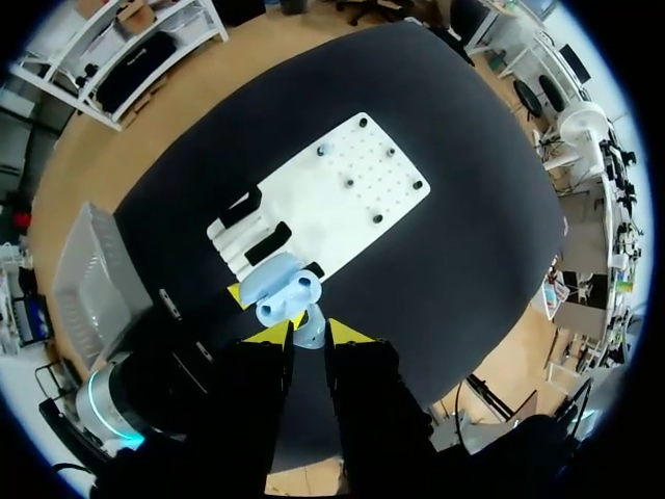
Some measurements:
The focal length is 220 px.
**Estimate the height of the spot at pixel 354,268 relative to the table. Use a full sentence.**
Relative to the table, the height of the spot at pixel 354,268 is 0.000 meters.

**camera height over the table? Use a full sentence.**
The camera is 0.293 meters above the table.

